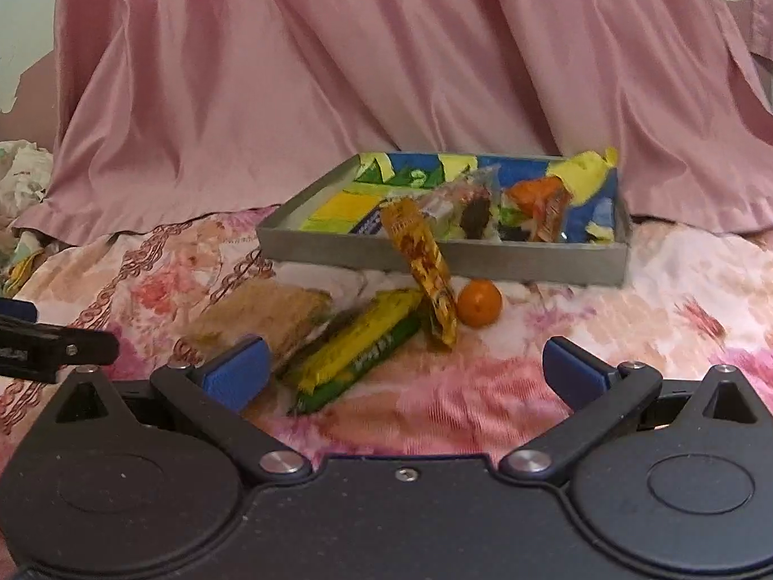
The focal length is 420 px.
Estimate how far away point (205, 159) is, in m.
0.63
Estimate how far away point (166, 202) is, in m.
0.57
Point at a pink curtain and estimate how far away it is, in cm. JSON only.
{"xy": [401, 47], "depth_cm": 53.2}
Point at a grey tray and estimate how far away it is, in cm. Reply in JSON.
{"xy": [345, 248], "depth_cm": 38.6}
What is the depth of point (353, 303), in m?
0.34
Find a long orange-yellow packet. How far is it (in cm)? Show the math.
Location: (420, 267)
Edge pixels: (394, 199), (457, 335)
Apparent span = √((457 - 394)² + (335 - 199)²) = 150 px
Physical span ≈ 10.7 cm
Distance from the camera = focal length · physical span / apparent span = 420 · 10.7 / 150 = 30.0 cm
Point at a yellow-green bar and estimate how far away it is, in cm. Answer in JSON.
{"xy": [356, 349], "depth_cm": 26.9}
